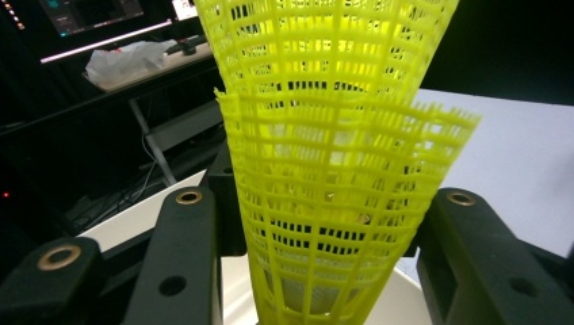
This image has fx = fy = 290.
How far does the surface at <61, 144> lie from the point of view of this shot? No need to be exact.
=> 130 cm.
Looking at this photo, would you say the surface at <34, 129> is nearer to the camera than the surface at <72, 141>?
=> Yes.
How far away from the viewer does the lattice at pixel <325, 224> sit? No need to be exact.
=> Roughly 7 cm.
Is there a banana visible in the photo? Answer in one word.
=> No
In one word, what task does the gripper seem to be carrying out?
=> Grasping
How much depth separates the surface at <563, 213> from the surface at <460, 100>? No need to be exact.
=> By about 27 cm.
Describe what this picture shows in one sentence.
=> Dark gripper jaws sit on either side of nested bright yellow plastic mesh pieces, with a pale surface below and a desk holding a crumpled whitish bag in the background.
